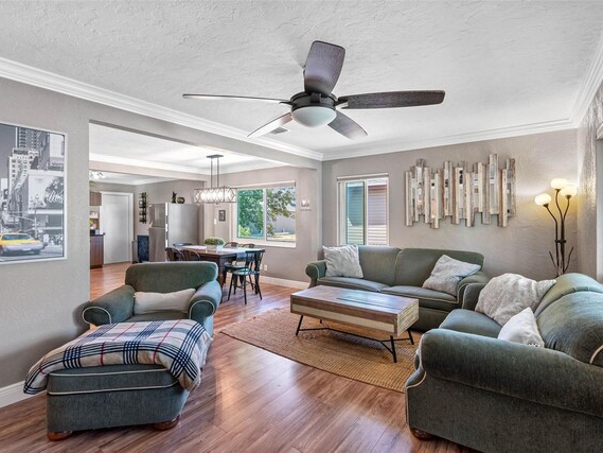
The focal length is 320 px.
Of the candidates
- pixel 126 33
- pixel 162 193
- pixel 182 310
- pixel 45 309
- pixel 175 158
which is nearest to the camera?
pixel 126 33

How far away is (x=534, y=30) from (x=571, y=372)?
1.91 m

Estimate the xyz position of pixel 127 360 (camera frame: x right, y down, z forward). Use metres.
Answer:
(-1.07, 0.83, 1.99)

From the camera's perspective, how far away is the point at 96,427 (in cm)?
195

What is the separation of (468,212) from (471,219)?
0.09 metres

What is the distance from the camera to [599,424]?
1.42 meters

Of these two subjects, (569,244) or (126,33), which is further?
(569,244)

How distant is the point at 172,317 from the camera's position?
289cm

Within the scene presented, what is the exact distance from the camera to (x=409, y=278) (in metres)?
4.28

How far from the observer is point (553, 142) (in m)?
3.72

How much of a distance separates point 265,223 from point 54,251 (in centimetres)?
438

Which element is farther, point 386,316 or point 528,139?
point 528,139

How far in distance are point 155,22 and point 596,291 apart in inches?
124

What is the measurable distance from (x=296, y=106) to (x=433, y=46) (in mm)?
977

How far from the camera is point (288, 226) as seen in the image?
6.42 meters

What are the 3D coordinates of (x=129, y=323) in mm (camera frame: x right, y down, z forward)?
(-1356, 763, 2541)

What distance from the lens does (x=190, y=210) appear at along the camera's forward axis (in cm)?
793

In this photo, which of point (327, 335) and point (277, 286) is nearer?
point (327, 335)

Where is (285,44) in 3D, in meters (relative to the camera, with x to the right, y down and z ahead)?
(-0.10, -1.17, 2.05)

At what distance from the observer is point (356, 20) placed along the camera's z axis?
181 centimetres

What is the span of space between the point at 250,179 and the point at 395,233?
334 cm

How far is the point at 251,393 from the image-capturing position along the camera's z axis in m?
2.42

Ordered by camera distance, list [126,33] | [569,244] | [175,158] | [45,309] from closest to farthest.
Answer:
[126,33] → [45,309] → [569,244] → [175,158]
